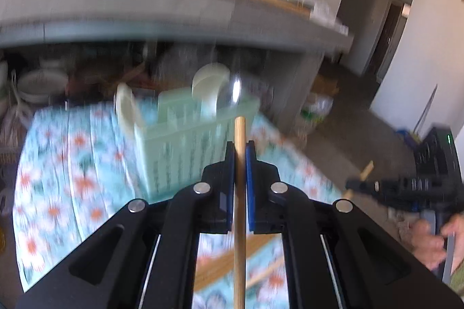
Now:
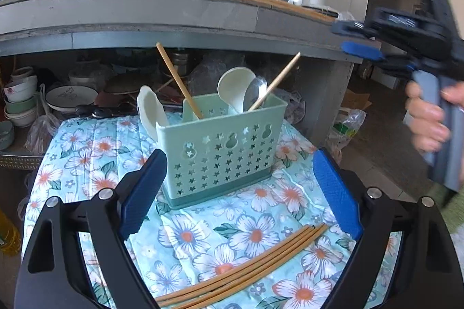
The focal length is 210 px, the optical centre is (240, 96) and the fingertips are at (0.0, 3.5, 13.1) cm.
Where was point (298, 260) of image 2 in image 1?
[269, 250]
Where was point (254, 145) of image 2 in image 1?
[226, 140]
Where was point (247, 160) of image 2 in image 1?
[219, 153]
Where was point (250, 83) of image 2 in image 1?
[224, 82]
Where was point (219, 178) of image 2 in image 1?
[193, 170]
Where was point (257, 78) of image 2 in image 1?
[231, 79]
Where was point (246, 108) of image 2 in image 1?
[220, 105]
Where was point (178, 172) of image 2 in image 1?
[156, 168]
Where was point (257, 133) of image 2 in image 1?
[229, 128]
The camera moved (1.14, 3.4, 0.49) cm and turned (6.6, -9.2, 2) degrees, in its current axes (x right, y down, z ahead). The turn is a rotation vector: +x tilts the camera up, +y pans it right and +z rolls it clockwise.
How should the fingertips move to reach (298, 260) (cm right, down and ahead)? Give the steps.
Match in image 1: (269, 250)
Lens distortion: too large to triangulate
Estimated depth ≈ 19.7 cm
Right of the camera ≈ 7.2 cm
Down from the camera ≈ 20.7 cm
From the fingertips = (right, down, depth) - fingertips = (7.2, 20.7, 19.7) - (0.0, 3.5, 13.1) = (7.2, 17.2, 6.6) cm
Between the fingers? no
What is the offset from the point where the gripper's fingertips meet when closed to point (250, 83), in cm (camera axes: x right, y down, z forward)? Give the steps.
Match in image 1: (224, 82)
Lens distortion: small
Corrected for the turn = (224, 82) rotated by (-6.6, 9.2, -2) degrees = (258, 106)
Shift in y = 106 - 83 = 23 px
Pixels from centre = 106 - 96 = 10 px
Depth = (focal length * move down - pixels from centre * move ahead) / shift = (210 * 3.4 - 10 * 0.49) / 23 = (714 - 4.9) / 23 = 709.1 / 23 = 30.8 cm
Right of the camera = (x - centre x) * depth / focal length = (250 - 240) * 30.8 / 210 = 1.5 cm
Down from the camera = (y - centre y) * depth / focal length = (83 - 96) * 30.8 / 210 = -1.9 cm
From the fingertips = (right, down, depth) - fingertips = (1.5, -1.9, 30.8) - (0.0, 3.5, 13.1) = (1.5, -5.4, 17.7) cm
Between the fingers? no
